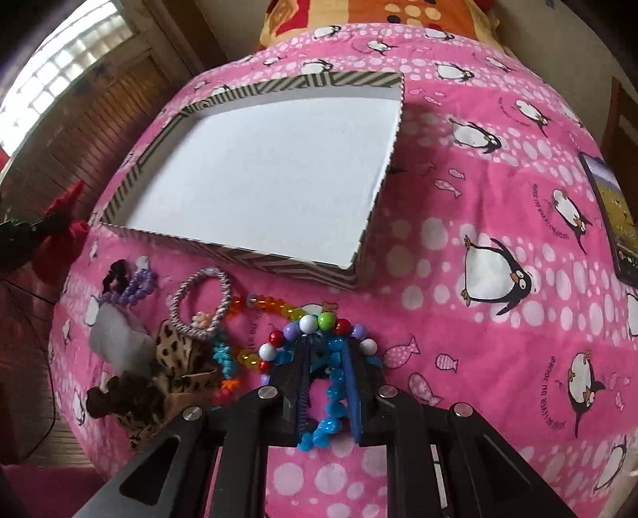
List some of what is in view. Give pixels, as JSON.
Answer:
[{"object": "phone", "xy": [609, 215]}, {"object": "red ribbon", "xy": [54, 251]}]

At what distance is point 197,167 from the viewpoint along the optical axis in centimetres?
23.6

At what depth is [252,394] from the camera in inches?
2.98

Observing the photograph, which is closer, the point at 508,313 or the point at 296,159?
the point at 508,313

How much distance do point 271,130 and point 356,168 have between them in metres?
0.120

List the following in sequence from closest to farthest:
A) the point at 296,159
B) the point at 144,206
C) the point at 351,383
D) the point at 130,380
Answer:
the point at 351,383
the point at 130,380
the point at 296,159
the point at 144,206

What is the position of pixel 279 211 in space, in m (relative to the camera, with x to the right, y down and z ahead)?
(-0.031, -0.054, 0.179)

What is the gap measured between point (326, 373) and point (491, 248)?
0.428 ft

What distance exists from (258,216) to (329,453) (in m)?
0.171

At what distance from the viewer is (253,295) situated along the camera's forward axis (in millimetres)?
158

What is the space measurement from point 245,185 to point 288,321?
0.433ft

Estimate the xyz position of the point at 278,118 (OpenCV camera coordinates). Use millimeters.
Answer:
(-49, -187, 231)

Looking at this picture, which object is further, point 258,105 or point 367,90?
point 258,105

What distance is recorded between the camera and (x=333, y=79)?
0.202 metres

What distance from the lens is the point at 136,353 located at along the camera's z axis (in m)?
0.134

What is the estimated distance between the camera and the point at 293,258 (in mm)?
118

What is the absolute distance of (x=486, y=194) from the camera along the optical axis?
0.145 m

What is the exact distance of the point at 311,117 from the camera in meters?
0.217
